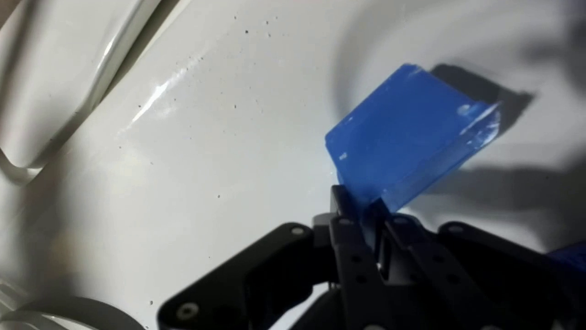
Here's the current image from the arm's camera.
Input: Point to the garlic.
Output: Garlic not visible
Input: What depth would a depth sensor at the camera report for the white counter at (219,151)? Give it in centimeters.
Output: 21.9
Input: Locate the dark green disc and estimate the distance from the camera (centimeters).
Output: Not in view
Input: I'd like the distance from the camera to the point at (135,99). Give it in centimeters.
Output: 21.8
